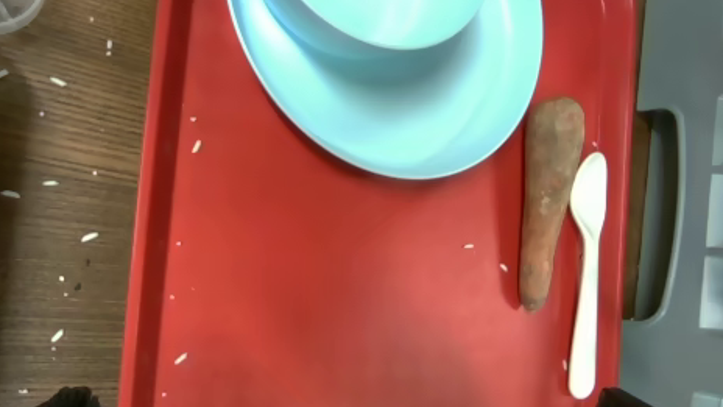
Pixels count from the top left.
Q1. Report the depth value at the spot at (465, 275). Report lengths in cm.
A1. About 29.0 cm.

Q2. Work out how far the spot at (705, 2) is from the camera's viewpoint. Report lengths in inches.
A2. About 13.8 in.

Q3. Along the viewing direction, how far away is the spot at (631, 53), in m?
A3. About 0.354 m.

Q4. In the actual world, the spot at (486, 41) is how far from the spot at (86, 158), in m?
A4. About 0.223 m.

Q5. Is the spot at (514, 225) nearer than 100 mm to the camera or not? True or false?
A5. False.

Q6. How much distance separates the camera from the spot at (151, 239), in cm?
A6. About 20.6 cm.

